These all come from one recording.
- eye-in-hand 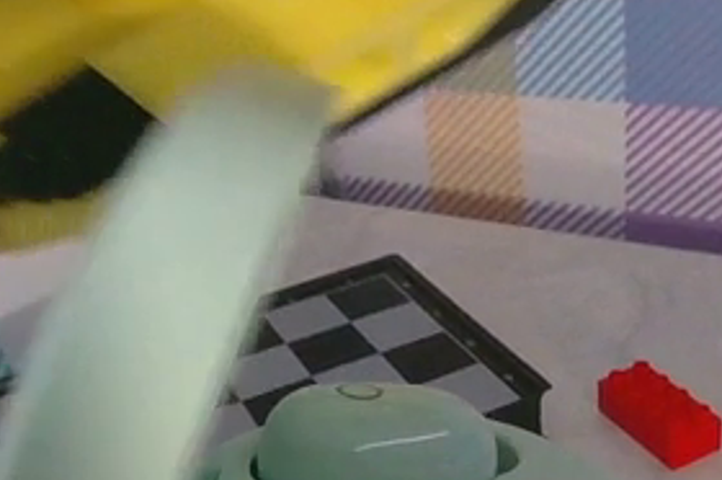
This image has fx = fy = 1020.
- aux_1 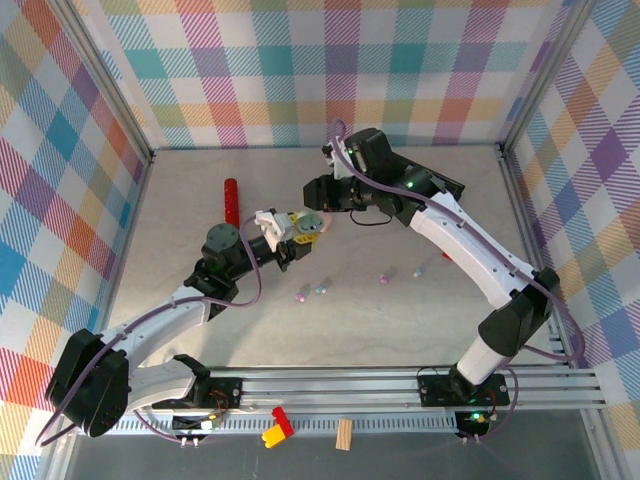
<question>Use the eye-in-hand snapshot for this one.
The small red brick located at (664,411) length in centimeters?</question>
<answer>I'd put the small red brick located at (664,411) at 6.7 centimetres.</answer>
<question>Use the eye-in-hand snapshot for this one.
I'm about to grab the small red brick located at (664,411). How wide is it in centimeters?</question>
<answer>Roughly 3.6 centimetres.</answer>
